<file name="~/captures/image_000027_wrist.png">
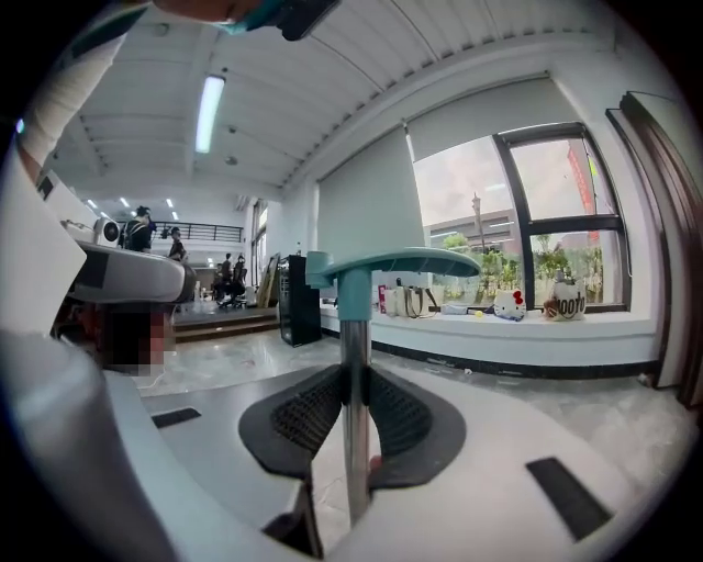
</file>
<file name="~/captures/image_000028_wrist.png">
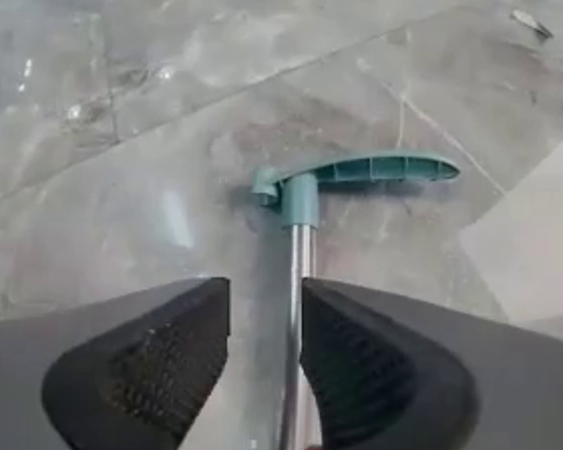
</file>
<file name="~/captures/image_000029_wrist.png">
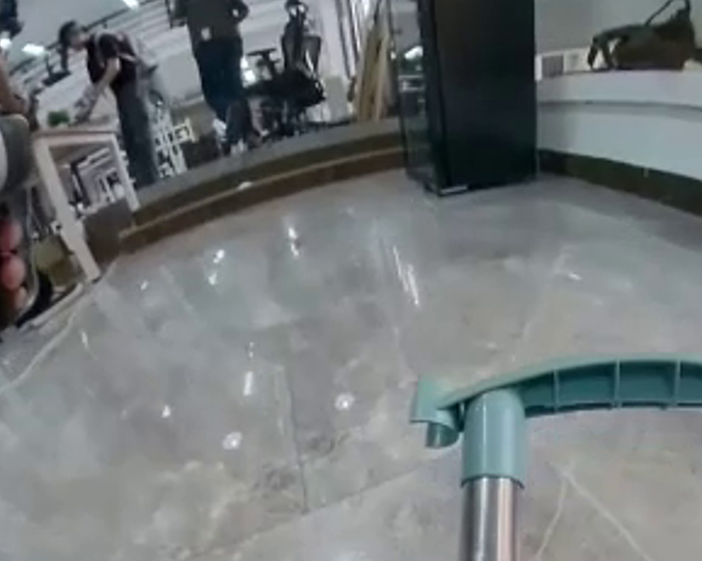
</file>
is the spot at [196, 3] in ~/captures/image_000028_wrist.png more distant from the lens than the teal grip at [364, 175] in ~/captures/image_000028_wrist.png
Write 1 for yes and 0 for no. 1
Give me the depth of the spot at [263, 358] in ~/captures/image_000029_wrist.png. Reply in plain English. That's 1.9 ft.
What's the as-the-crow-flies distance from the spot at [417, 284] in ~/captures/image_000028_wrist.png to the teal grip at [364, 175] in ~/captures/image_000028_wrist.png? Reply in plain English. About 0.2 ft.
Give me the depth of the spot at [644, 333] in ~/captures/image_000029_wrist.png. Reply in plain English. Approximately 1.2 ft.
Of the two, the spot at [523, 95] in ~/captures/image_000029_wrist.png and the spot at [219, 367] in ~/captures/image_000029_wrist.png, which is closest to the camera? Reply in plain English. The spot at [219, 367] in ~/captures/image_000029_wrist.png.
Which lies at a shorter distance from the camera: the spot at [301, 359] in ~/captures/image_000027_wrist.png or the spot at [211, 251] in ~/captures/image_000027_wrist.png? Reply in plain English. The spot at [301, 359] in ~/captures/image_000027_wrist.png is closest.
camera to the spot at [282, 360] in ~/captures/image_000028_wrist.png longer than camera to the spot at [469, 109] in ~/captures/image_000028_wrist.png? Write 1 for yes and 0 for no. 0
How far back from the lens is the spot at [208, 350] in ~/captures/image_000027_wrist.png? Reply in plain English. 5.0 ft or so.
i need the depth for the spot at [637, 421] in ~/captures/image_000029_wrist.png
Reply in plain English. Its depth is about 0.9 ft.
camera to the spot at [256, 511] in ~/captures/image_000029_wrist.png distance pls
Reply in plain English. 1.1 ft, roughly.
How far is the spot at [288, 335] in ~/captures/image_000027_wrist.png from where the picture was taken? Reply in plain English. I'd say 6.3 ft.
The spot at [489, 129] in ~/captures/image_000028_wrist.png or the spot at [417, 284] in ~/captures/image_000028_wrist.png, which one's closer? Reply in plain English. Looks like the spot at [417, 284] in ~/captures/image_000028_wrist.png.
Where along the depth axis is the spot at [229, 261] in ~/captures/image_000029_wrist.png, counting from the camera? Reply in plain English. 4.0 ft.
